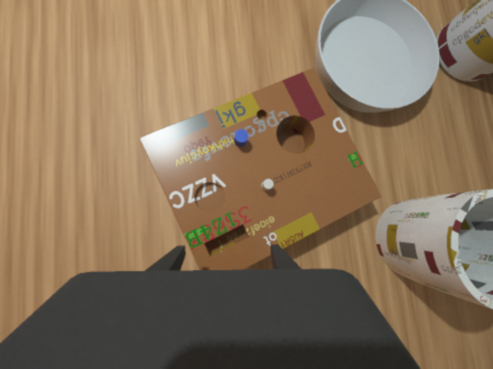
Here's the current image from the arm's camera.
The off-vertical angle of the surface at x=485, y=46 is 0 degrees.
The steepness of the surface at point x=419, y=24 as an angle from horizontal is 79 degrees.
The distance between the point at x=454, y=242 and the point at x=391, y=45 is 20cm.
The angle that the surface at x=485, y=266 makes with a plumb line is 1 degree.
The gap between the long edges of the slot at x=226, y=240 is 1cm.
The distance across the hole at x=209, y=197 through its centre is 2cm.
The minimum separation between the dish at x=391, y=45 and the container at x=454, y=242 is 8cm.
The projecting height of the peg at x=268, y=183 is 1cm.
